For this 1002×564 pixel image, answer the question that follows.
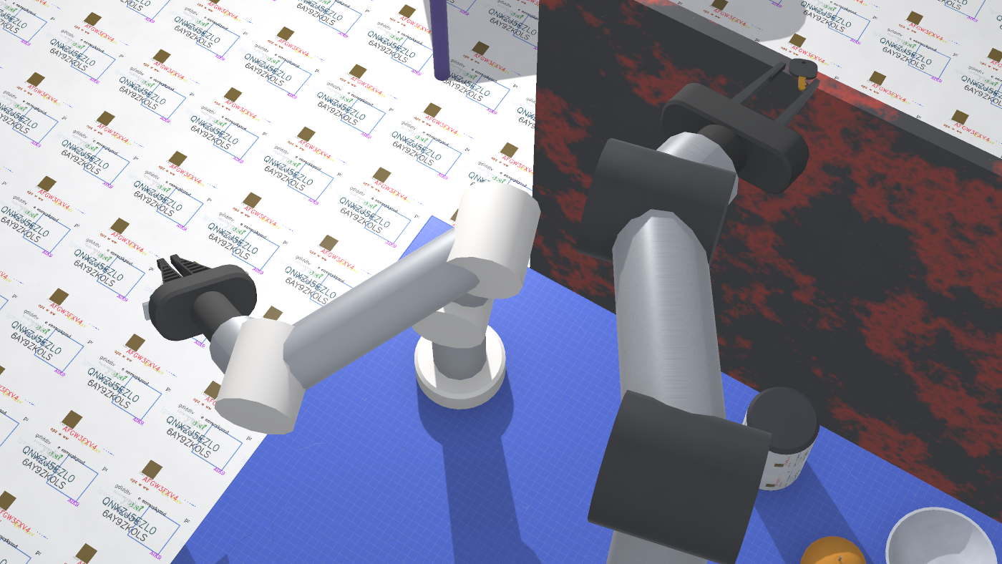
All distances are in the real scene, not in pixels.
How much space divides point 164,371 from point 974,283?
4.154 feet

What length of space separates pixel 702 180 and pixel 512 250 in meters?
0.213

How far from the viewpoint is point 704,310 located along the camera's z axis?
1.178m

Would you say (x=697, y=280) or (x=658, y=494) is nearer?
(x=658, y=494)

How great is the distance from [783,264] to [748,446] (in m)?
0.886

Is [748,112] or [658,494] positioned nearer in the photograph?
[658,494]

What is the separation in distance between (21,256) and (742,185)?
4.153 ft

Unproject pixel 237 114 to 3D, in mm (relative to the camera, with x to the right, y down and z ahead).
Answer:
(-456, -289, 2631)

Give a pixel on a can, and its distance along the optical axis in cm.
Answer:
(786, 431), 152.5 cm

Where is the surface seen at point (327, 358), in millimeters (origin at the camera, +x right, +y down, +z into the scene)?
(-158, 70, 1381)

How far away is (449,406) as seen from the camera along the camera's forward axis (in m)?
1.649

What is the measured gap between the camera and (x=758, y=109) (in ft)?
5.601

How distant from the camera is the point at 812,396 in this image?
7.089ft

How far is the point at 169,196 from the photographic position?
8.374ft

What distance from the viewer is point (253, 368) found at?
53.79 inches

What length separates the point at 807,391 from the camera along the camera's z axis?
85.00 inches

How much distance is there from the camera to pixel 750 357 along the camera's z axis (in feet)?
7.131

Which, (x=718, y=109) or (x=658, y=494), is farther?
(x=718, y=109)
